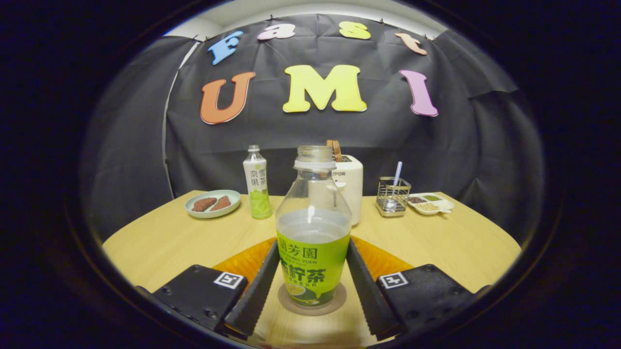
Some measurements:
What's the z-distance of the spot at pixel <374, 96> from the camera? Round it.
From the viewpoint of this photo, the spot at pixel <374, 96> is 53 cm away.
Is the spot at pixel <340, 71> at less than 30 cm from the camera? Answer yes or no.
No.
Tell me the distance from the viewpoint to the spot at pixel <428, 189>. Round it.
The spot at pixel <428, 189> lies at roughly 59 cm from the camera.
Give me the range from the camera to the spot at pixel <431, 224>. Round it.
The estimated depth of the spot at pixel <431, 224> from the camera is 30 cm.
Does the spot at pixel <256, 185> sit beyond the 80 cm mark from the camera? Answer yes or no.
No.
